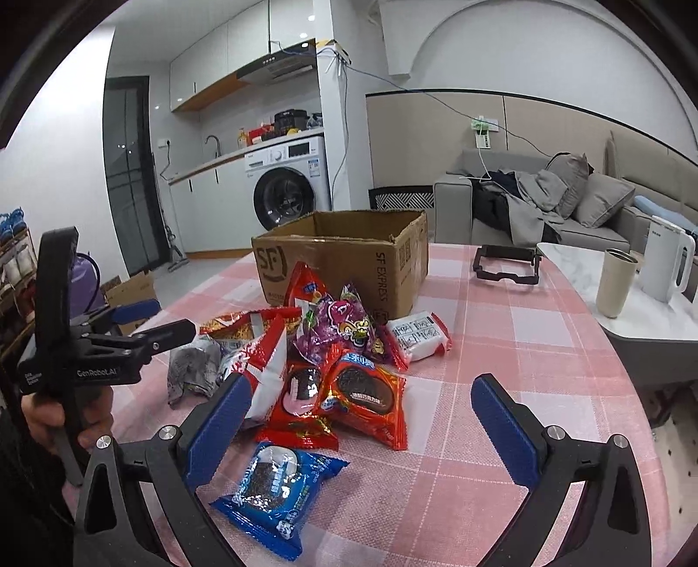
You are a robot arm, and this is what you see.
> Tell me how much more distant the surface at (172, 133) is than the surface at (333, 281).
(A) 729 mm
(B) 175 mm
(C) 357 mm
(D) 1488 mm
(D)
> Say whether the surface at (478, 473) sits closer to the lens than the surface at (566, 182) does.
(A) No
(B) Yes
(B)
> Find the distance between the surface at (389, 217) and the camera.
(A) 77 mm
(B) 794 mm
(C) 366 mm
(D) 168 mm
(C)
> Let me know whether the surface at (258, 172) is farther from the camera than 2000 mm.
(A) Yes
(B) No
(B)
